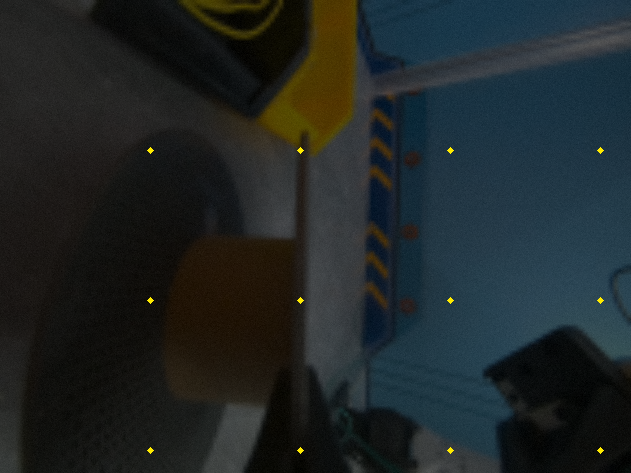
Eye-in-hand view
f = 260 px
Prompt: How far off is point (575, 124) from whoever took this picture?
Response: 65.0 cm.

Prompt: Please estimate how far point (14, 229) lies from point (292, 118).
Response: 20.7 cm.

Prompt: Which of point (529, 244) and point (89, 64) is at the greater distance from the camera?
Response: Point (529, 244).

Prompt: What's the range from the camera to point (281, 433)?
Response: 6.5 cm.

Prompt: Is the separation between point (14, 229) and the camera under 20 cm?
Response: Yes.

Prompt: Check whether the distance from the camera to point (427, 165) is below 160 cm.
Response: Yes.

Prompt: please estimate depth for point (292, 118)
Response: 25.0 cm.

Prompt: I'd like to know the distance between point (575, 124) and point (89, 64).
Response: 89.8 cm.

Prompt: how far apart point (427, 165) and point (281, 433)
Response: 80.9 cm.

